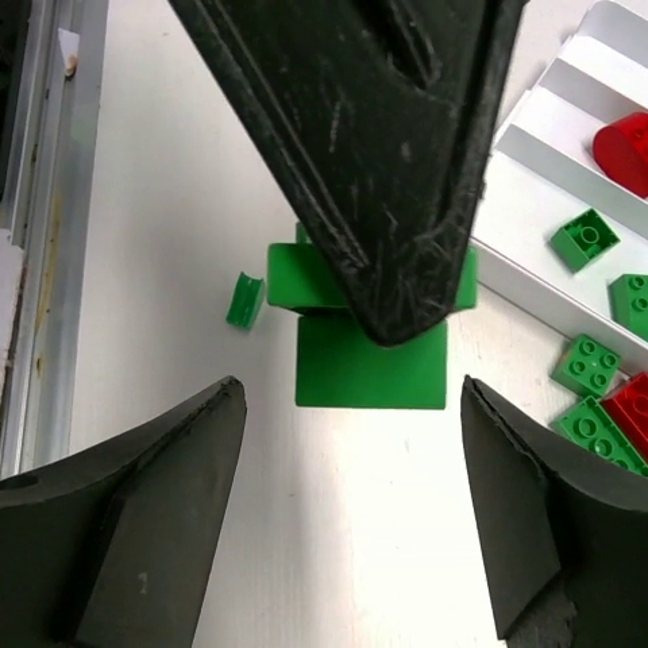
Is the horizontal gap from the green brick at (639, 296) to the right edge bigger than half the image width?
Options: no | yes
no
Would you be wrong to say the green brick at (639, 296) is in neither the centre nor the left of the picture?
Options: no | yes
no
